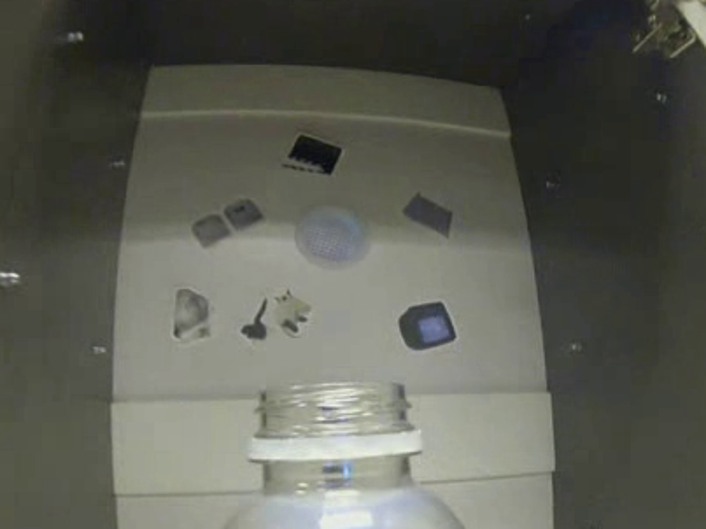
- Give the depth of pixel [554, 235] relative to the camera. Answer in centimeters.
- It's 49.6 cm away.
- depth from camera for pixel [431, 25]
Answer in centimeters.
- About 51.0 cm from the camera.
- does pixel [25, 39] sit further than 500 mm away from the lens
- No.
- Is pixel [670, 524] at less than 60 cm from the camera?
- Yes.
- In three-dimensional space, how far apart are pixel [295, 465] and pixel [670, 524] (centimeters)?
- It's about 31.6 cm.
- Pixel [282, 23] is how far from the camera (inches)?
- It's about 19.8 in away.
